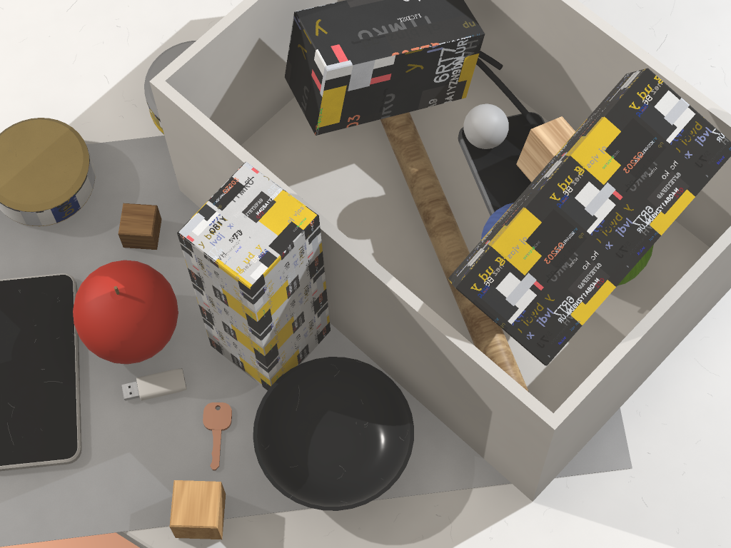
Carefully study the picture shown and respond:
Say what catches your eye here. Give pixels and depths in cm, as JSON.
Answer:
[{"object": "box", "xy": [380, 58], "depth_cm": 111.6}]

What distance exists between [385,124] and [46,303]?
306 mm

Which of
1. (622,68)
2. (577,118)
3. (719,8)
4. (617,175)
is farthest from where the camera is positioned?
(719,8)

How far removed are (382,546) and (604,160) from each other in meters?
0.337

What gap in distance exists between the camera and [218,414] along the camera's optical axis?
1158 mm

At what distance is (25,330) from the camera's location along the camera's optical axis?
1183 millimetres

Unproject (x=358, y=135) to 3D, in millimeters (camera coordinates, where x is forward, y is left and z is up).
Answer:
(1255, 6, 115)

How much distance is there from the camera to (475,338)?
1.159 metres

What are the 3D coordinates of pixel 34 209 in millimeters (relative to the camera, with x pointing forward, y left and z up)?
(1199, 261, 51)

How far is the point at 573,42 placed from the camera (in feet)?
3.731

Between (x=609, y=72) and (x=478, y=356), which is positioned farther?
(x=609, y=72)

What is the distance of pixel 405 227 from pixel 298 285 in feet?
0.616

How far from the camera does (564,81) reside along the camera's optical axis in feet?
3.905

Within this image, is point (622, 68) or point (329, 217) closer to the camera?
point (622, 68)

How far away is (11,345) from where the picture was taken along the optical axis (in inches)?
46.39

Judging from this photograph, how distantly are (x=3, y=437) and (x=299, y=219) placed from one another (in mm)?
316

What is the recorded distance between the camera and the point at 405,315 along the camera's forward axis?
103.5cm

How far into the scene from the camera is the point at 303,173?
1241 mm
